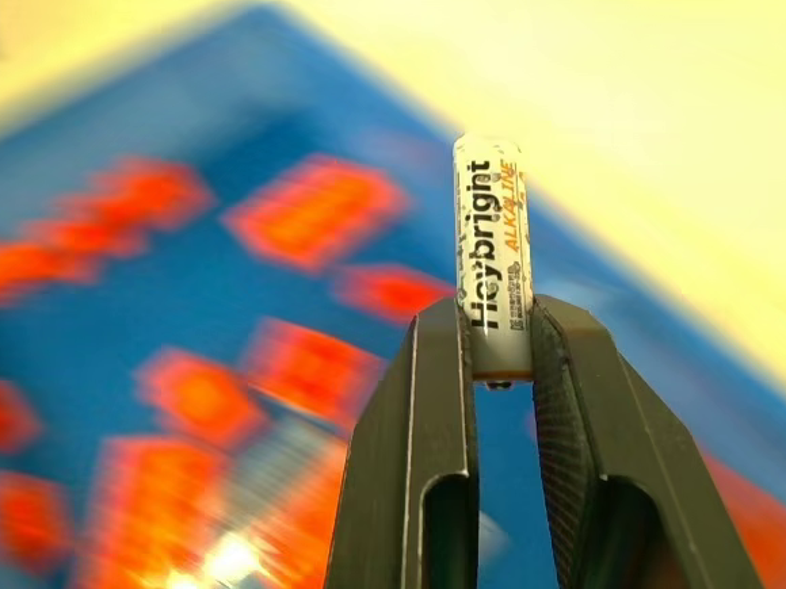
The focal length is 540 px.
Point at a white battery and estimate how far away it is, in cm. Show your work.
Pixel: (495, 275)
Edges: (457, 261), (529, 259)
Apparent size = √((529 - 457)² + (261 - 259)²) = 72 px
True size ≈ 1.3 cm
Depth = focal length · true size / apparent size = 540 · 1.3 / 72 = 9.8 cm
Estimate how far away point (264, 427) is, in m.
0.185
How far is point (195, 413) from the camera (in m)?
0.190
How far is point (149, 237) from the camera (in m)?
0.235
